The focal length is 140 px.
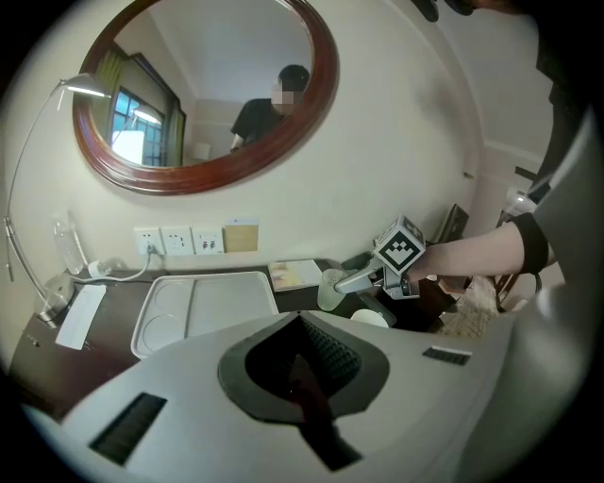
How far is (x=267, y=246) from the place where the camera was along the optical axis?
0.48 metres

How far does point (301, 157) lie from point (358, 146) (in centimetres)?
22.3

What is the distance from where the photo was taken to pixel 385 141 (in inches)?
17.83

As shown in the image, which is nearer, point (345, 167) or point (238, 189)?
point (238, 189)

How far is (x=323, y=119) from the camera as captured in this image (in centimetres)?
34.9

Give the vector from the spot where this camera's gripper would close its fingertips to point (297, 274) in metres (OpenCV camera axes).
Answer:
(-0.010, 0.060, 0.349)

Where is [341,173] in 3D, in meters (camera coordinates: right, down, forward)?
(0.148, -0.230, 0.453)

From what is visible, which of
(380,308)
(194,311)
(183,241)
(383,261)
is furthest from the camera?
(380,308)

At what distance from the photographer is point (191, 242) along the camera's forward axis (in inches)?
14.37

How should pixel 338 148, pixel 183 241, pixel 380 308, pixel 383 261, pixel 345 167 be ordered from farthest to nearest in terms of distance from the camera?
pixel 380 308, pixel 345 167, pixel 338 148, pixel 183 241, pixel 383 261

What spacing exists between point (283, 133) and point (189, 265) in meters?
0.49

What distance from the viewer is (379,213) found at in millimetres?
619

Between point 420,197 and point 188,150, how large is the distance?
1.13 metres

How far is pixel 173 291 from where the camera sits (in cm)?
28.4

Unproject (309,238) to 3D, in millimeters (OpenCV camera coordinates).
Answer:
(40, -6, 527)

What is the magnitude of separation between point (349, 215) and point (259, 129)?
437mm

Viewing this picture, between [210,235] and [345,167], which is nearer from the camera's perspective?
[210,235]

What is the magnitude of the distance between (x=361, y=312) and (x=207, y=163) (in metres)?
0.49

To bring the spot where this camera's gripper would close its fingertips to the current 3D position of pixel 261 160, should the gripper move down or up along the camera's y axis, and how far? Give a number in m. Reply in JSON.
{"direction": "up", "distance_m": 0.256}

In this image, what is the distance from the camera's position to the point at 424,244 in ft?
0.64

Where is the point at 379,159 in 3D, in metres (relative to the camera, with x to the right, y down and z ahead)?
(0.328, -0.322, 0.483)

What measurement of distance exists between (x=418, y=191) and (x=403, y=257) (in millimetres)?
784

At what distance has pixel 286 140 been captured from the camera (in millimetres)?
328

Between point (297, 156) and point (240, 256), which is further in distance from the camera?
point (240, 256)

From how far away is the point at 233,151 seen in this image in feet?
0.98

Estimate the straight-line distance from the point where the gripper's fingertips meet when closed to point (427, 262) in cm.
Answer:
25.0

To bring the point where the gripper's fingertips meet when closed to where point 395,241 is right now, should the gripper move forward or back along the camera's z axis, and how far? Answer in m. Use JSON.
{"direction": "forward", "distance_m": 0.099}
